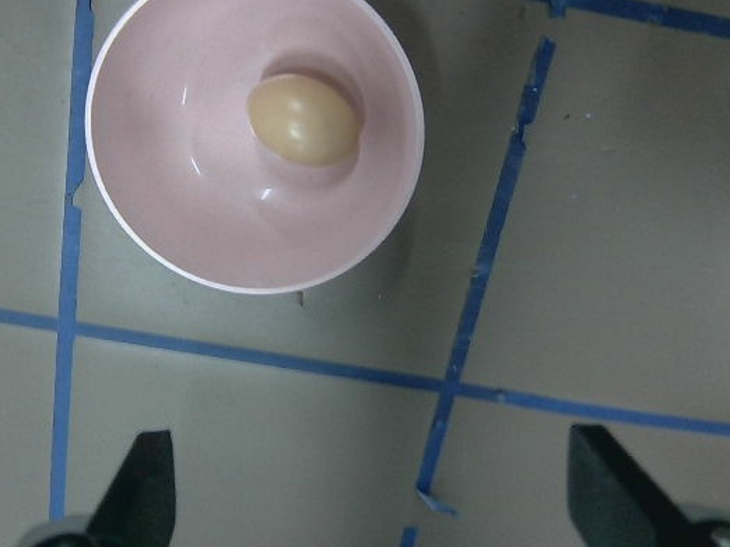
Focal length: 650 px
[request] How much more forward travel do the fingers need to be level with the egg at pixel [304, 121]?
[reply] Roughly 16.5 centimeters.
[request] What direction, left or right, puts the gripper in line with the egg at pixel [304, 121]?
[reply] Left.
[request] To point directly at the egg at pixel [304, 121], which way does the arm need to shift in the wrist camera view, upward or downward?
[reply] Up.
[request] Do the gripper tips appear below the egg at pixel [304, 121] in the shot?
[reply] Yes.
